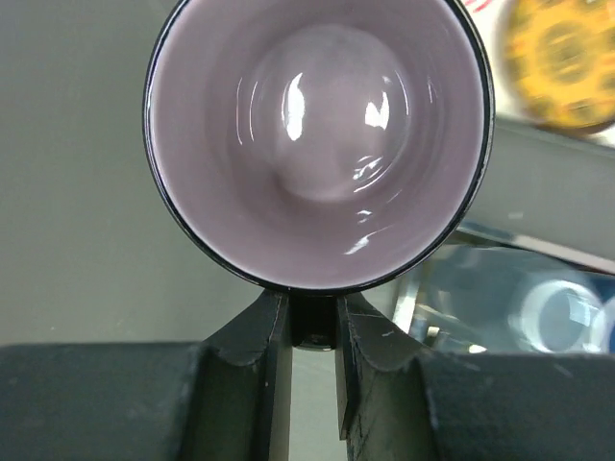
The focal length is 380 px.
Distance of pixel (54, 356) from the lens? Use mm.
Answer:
about 34 millimetres
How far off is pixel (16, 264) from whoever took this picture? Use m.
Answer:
about 0.286 metres
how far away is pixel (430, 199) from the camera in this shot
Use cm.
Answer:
about 11.2 centimetres
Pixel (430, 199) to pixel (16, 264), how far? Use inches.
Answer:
about 12.5 inches
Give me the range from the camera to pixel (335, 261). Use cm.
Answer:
about 11.6 centimetres
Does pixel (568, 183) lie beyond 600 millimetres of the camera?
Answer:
no
